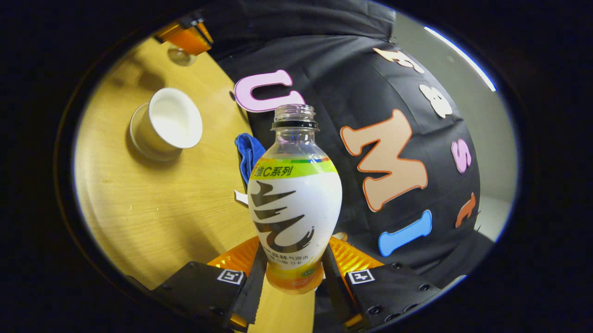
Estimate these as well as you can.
- the spot at x=193, y=157 camera range: 0.25 m
- dist the spot at x=336, y=263 to the spot at x=305, y=100: 0.69 m
- Euclidean the spot at x=193, y=157–the spot at x=413, y=233: 0.85 m
- point-to-point distance the spot at x=405, y=126–the spot at x=202, y=113: 0.72 m
- the spot at x=336, y=263 z-depth: 0.08 m
